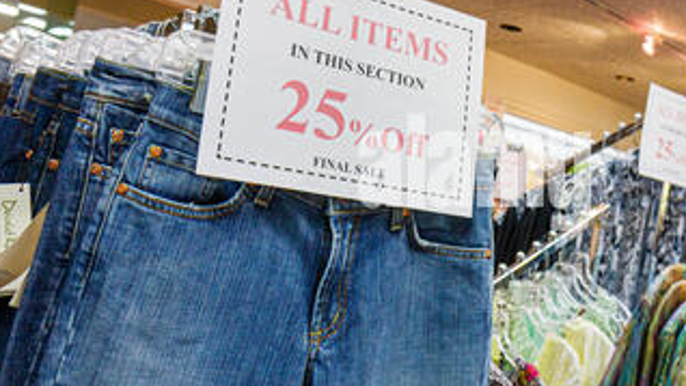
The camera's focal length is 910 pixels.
<question>Give the 3D distance separating the blue jeans at <262, 339> and the sale sign at <341, 85>. Give it in inches. Use a full sentence.</question>
<answer>The real-world distance between the blue jeans at <262, 339> and the sale sign at <341, 85> is approximately 10.7 in.</answer>
<question>How far from the camera would you say the blue jeans at <262, 339> is in inches? Use a full sentence.</question>
<answer>Measured from the camera, the blue jeans at <262, 339> are 36.6 in away.</answer>
<question>distance camera the sale sign at <341, 85>
Give it in inches. Use a full sentence.</question>
<answer>From the lens, the sale sign at <341, 85> is about 36.9 in away.</answer>
